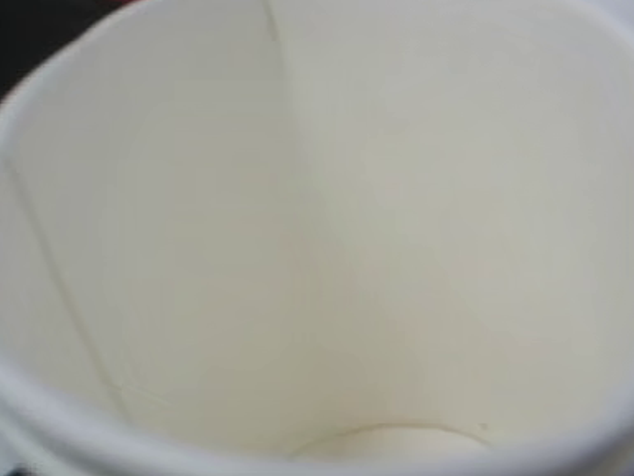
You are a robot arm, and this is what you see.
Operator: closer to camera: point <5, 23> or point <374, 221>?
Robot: Closer: point <374, 221>
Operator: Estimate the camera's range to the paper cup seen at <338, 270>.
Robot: The depth is 0.139 metres.
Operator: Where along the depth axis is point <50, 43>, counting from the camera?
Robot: Looks like 0.172 metres.
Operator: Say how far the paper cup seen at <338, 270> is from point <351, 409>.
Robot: Just about 0.033 metres.
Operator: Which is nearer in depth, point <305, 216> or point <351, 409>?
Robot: That would be point <305, 216>.
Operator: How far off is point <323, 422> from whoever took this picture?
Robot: Approximately 0.157 metres.
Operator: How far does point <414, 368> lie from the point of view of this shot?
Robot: Roughly 0.148 metres from the viewpoint.
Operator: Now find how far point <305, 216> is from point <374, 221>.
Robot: My estimate is 0.011 metres.
